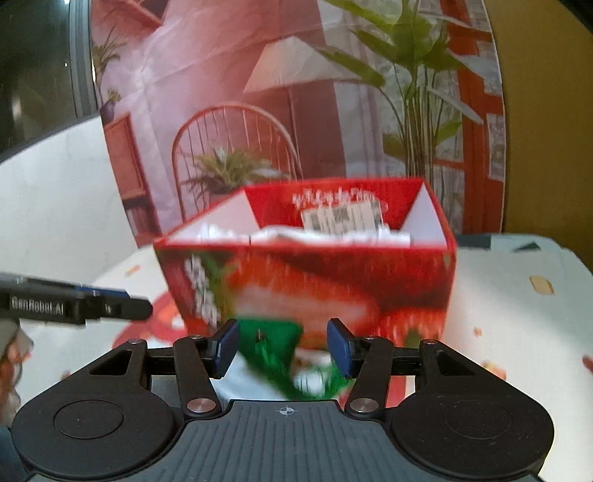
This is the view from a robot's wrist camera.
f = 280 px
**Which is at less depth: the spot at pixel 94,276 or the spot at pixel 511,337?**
spot at pixel 511,337

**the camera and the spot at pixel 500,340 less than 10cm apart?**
No.

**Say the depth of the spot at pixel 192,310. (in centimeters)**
31.9

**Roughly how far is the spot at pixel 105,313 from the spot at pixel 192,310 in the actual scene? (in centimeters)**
15.4

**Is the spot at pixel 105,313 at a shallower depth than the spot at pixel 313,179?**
Yes.

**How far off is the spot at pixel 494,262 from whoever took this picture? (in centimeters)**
35.2

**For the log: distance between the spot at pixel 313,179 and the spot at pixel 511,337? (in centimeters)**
54.7

